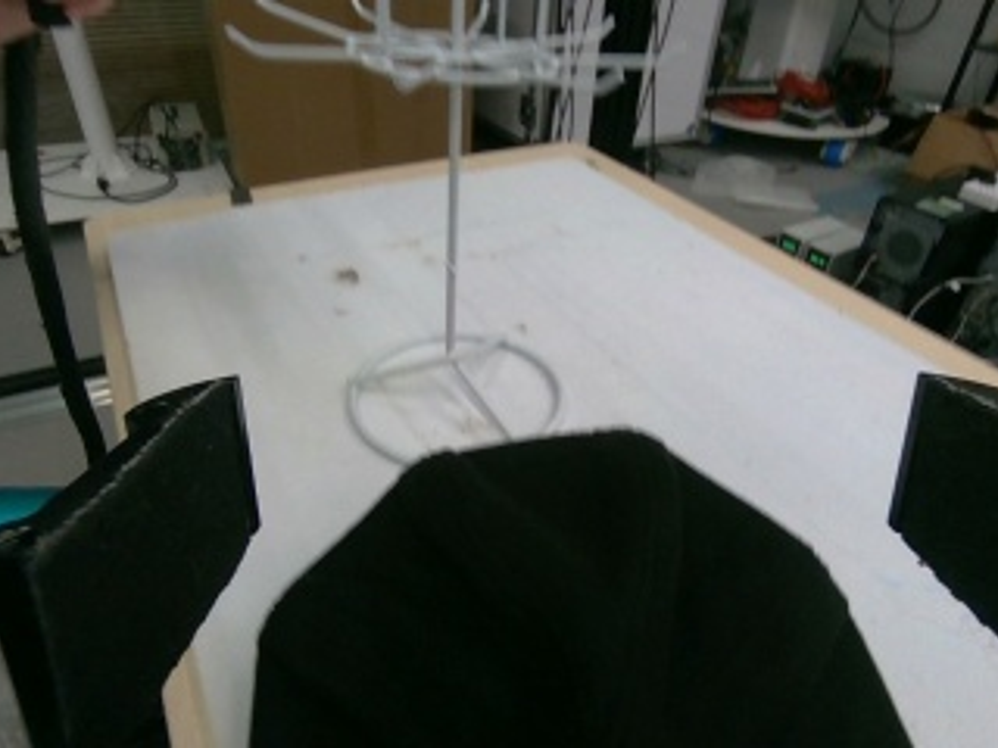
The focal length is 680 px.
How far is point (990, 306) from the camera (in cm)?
160.9
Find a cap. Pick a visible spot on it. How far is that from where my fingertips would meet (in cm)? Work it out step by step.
Where the fingertips would meet: at (552, 412), depth ~ 11.2 cm
Cap: at (572, 603), depth ~ 19.4 cm
Forward = object depth - fingertip depth = 19.4 - 11.2 = 8.2 cm
Right of the fingertips ~ 1.2 cm
Down from the fingertips ~ 5.9 cm
Straight-line distance = sqrt(forward**2 + right**2 + down**2) = sqrt(8.2**2 + 1.2**2 + 5.9**2) = 10.2 cm
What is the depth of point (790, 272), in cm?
60.6
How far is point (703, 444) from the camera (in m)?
0.40
